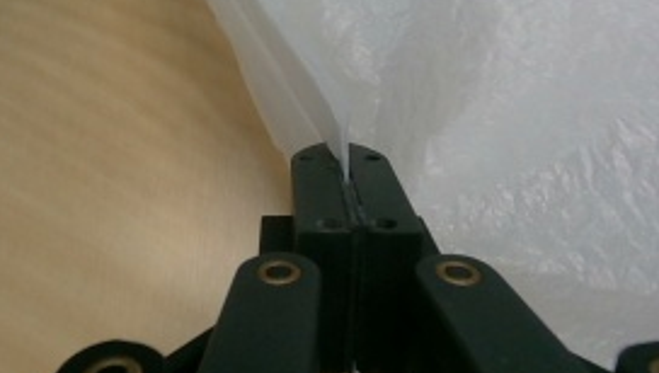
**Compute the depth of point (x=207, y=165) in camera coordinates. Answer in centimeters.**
14.3

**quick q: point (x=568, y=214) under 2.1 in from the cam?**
Nope

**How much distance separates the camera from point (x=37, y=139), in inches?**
5.6

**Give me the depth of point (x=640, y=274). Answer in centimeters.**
11.2

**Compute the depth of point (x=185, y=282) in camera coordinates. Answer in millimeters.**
126

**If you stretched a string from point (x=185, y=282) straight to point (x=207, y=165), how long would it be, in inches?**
1.3

